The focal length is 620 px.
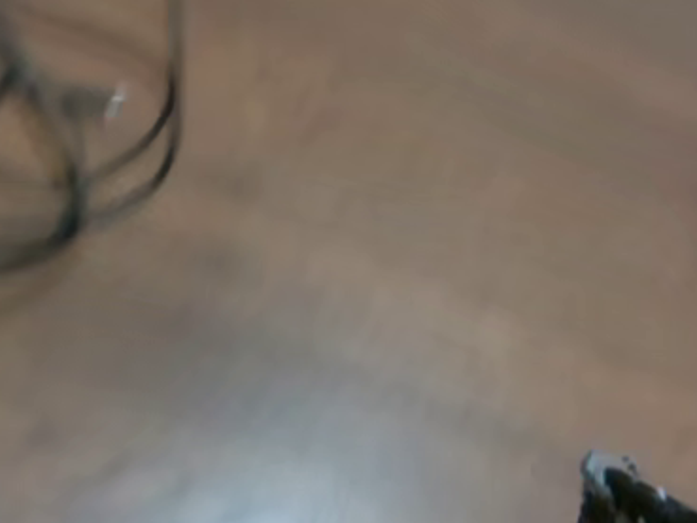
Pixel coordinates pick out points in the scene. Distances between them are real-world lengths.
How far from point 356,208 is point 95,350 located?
18.3cm

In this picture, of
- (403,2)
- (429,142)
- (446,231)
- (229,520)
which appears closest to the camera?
(229,520)

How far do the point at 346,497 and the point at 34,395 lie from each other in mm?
156

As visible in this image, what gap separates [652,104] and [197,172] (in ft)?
1.414

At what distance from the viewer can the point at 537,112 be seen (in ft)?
1.695

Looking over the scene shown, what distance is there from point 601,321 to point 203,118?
292 mm

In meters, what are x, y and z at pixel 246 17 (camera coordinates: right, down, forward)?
(-0.077, -0.183, 0.460)

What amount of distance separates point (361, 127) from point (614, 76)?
286mm

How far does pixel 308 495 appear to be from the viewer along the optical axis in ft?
0.956

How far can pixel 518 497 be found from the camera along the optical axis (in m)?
0.330

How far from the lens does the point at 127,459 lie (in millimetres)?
271

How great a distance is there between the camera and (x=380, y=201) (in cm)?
40.7

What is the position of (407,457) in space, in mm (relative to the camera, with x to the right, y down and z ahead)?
(30, 102, 319)

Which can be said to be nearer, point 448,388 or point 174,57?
point 448,388

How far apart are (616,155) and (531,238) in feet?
0.469

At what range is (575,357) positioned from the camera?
0.393 metres

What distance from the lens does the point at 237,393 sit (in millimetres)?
306

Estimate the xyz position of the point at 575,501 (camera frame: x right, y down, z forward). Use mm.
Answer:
(122, 130, 340)

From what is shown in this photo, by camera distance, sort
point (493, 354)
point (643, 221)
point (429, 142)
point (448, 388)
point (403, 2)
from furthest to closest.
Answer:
1. point (403, 2)
2. point (643, 221)
3. point (429, 142)
4. point (493, 354)
5. point (448, 388)

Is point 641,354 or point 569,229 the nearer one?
point 641,354

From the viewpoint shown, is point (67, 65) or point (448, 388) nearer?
point (448, 388)

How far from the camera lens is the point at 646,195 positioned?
0.506 metres

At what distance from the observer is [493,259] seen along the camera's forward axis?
414 mm
